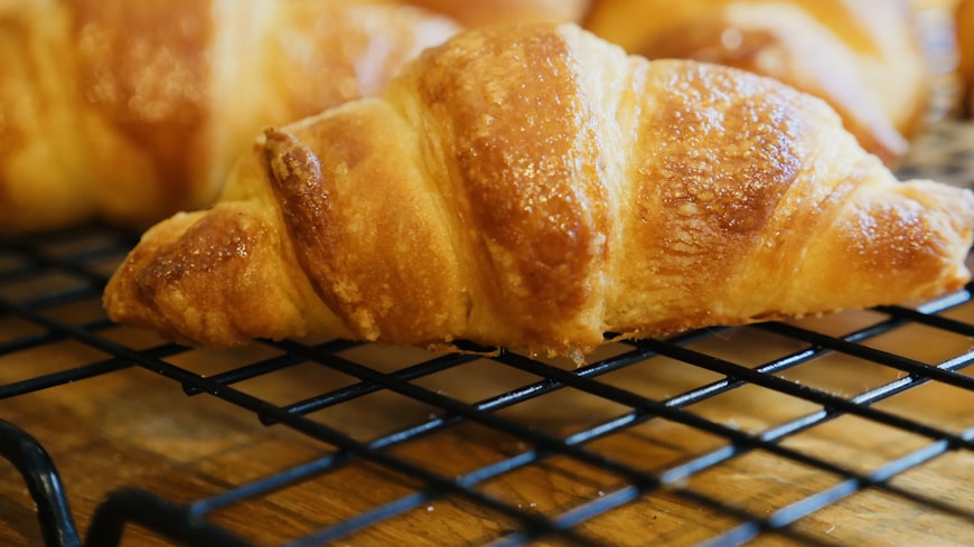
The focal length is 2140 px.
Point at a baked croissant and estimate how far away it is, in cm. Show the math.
Position in the image: (548, 213)
Opposite edges: (131, 253), (971, 192)
Apparent size = sqrt((971 - 131)^2 + (253 - 192)^2) = 842 px
Real size ≈ 13.2 cm
Depth = focal length * real size / apparent size = 2140 * 13.2 / 842 = 33.5 cm
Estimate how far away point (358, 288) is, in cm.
33.2
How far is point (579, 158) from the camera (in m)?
0.33
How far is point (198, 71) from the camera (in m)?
0.42
